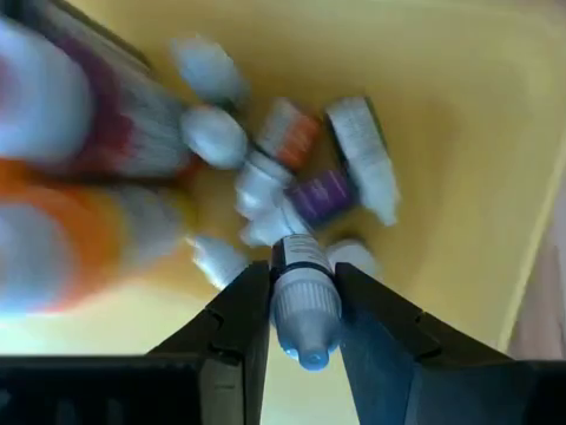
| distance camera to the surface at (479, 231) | 6.3 inches |
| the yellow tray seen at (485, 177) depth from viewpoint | 6.2 inches |
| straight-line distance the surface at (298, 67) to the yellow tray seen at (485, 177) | 3.6 inches |
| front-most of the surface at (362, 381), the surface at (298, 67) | the surface at (362, 381) |
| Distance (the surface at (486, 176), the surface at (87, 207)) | 5.9 inches |
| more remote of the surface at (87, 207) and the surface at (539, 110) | the surface at (539, 110) |
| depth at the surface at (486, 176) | 6.2 inches |
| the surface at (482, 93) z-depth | 6.2 inches |
